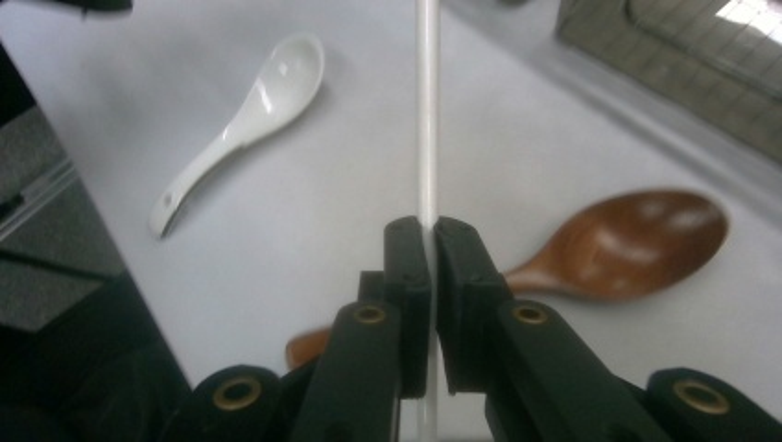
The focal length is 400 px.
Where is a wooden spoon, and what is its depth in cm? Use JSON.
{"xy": [639, 240], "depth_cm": 15.4}
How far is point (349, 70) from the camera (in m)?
0.232
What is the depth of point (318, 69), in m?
0.211
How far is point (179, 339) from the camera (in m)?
0.192
